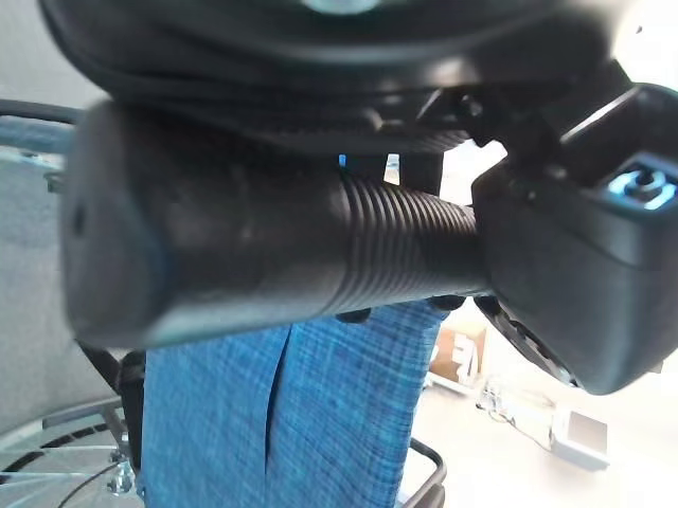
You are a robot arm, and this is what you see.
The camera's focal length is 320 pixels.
the surface at 235,309 depth: 0.05 m
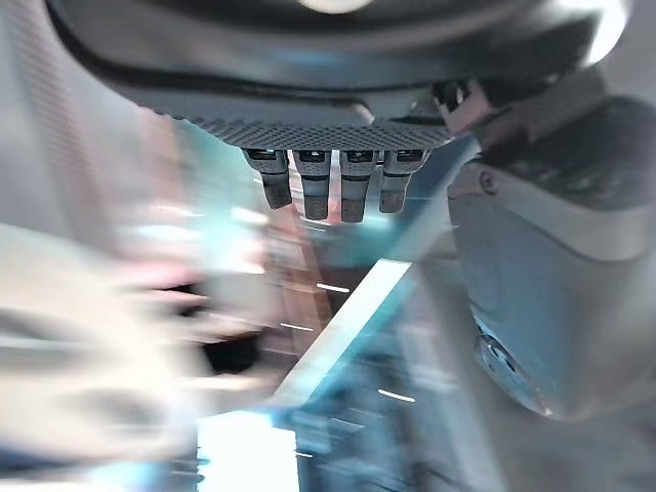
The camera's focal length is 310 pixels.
the surface at 343,141 depth: 0.08 m
